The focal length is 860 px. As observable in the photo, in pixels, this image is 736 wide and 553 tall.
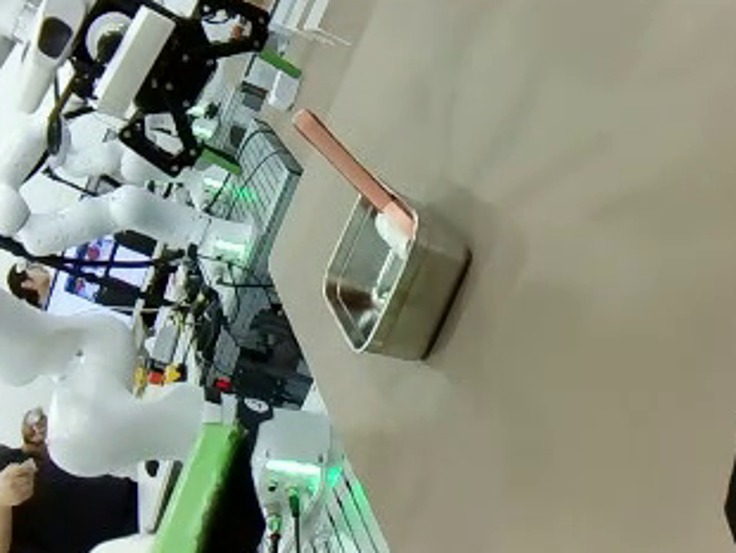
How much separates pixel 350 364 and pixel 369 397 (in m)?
0.075

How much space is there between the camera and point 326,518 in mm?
1173

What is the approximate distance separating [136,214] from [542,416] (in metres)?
1.817

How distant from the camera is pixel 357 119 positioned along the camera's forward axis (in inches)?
44.75

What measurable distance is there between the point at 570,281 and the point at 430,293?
0.516 ft

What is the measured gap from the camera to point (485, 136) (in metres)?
0.747

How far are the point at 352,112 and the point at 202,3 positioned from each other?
0.558 m

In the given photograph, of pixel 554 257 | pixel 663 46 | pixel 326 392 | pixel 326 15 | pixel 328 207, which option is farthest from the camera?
pixel 326 15

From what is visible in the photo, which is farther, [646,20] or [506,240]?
[506,240]

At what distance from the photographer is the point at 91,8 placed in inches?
23.08

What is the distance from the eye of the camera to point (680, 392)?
0.421m

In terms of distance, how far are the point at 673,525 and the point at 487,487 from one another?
181mm

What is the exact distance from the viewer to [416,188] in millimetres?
860

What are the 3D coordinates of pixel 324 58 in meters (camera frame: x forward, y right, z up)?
(2.335, -0.130, 0.599)

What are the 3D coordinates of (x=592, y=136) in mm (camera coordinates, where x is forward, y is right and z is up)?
(579, 155, 97)

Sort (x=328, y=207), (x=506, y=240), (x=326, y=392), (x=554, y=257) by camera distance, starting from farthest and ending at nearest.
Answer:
(x=328, y=207) > (x=326, y=392) > (x=506, y=240) > (x=554, y=257)

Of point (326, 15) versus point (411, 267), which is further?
point (326, 15)

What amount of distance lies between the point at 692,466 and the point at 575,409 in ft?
0.367

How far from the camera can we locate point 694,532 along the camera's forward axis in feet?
1.250

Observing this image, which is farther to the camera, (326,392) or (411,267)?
(326,392)

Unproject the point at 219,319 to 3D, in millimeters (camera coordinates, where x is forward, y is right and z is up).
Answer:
(2291, -399, -116)

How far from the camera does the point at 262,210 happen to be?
232.2 centimetres

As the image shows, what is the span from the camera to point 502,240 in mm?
655
